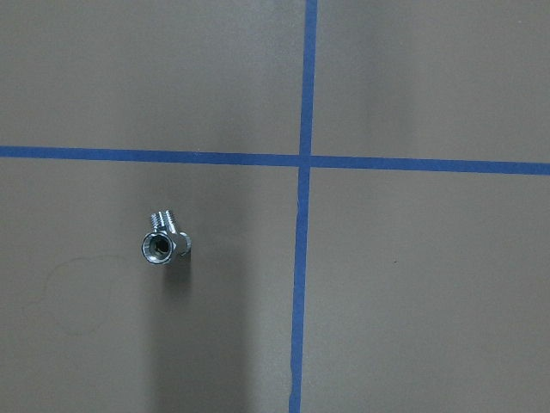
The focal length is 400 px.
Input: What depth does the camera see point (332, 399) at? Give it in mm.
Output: 345 millimeters
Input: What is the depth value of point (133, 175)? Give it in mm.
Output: 350 millimeters
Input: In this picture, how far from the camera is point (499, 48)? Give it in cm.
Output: 33.3 centimeters
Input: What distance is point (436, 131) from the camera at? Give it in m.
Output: 0.337 meters
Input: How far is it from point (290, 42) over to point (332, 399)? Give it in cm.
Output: 31.2 centimeters
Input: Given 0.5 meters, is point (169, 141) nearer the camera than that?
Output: yes
